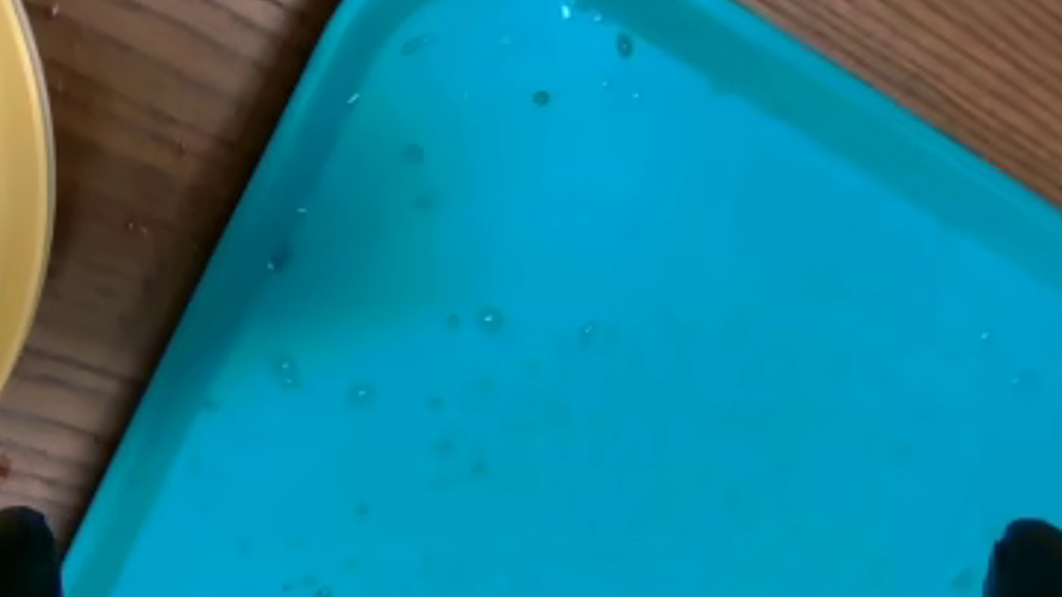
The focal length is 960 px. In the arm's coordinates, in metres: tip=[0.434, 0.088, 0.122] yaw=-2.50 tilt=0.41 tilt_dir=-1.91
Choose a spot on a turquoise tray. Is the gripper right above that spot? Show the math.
Turquoise tray: at (651, 354)
Where the gripper would land: (327, 253)
Error right in the picture ≈ 0.081 m
Error up in the picture ≈ -0.034 m
Picture right, in the arm's axes = (cos(yaw), sin(yaw)) = (cos(-2.50), sin(-2.50)) = (-0.801, -0.598)
Picture up, in the arm's axes = (-sin(yaw), cos(yaw)) = (0.598, -0.801)
Move = error right · picture right + error up · picture up = 0.081 · (-0.801, -0.598) + (-0.034) · (0.598, -0.801) = (-0.085, -0.021) m
Goal = tip + move = (0.434, 0.088) + (-0.085, -0.021) = (0.349, 0.067) m
Length of the move = √((-0.085)² + (-0.021)²) = 0.088 m
Lined up (within 0.02 m)? 0.088 ≥ 0.02, so no
